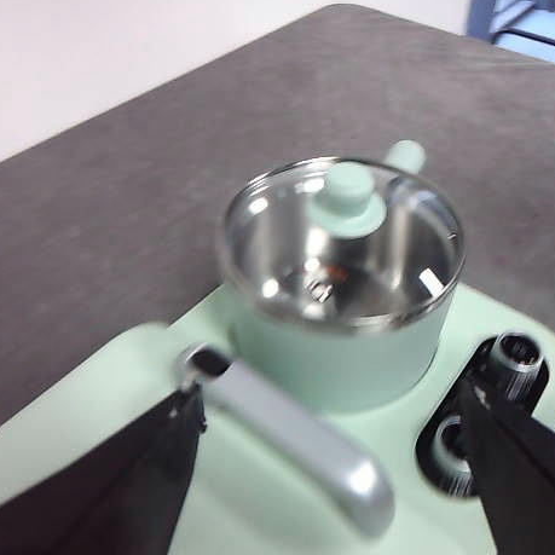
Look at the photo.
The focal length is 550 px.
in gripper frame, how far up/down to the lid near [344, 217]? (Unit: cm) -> Down by 2.0 cm
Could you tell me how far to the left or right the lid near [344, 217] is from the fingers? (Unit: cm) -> Right by 0.7 cm
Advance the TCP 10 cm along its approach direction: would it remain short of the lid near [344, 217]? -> Yep
